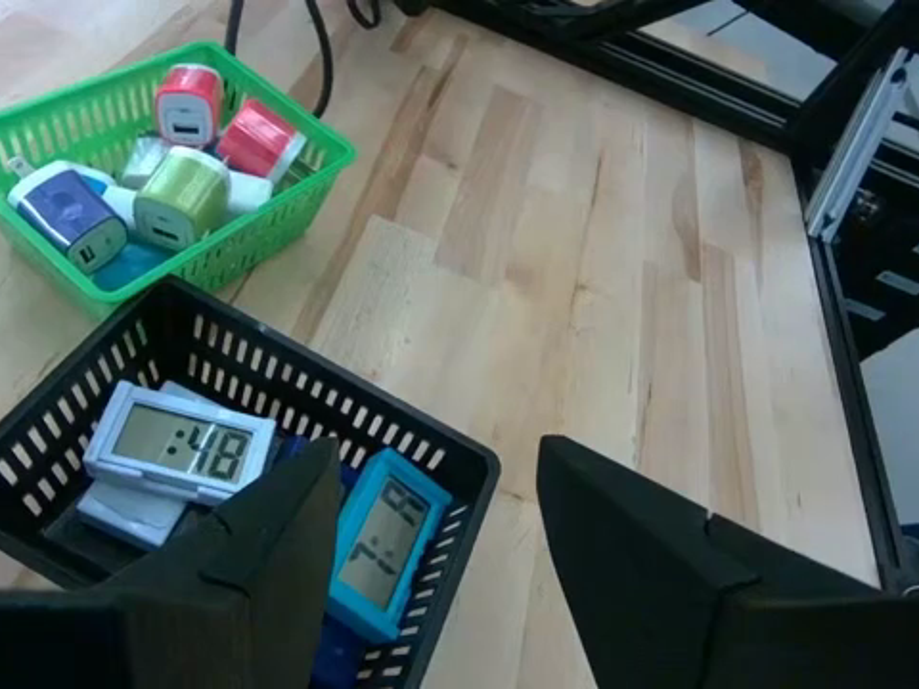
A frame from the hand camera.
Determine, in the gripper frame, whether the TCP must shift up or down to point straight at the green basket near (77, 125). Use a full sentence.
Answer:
In the end effector's frame, pointing straight at the green basket near (77, 125) requires the gripper to move up.
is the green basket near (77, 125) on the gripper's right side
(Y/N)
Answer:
N
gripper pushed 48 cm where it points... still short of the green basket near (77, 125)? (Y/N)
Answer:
N
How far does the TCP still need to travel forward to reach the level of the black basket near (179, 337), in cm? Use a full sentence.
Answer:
Along the tool axis, the black basket near (179, 337) sits beyond the tool tip by 14.9 cm.
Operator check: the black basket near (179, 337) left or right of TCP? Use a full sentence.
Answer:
From the hand's current position, the black basket near (179, 337) is to the left.
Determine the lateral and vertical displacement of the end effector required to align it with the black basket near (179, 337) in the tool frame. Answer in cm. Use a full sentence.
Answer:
The alignment correction needed for the black basket near (179, 337) in the gripper frame is 9.8 cm to the left and 2.8 cm down.
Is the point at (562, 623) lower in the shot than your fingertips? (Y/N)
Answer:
Y.
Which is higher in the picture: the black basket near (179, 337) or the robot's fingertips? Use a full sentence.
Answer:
In the picture, the black basket near (179, 337) appears higher than the robot's fingertips.
